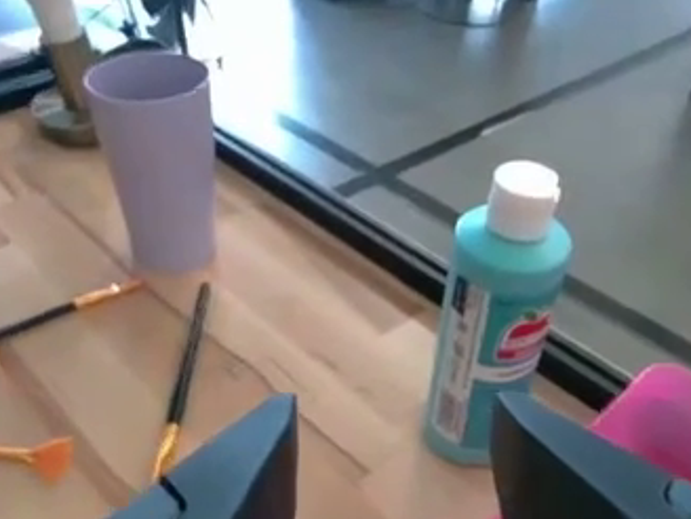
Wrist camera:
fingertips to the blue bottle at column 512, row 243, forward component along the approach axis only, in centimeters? 17.7 cm
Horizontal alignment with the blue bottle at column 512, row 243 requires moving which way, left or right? right
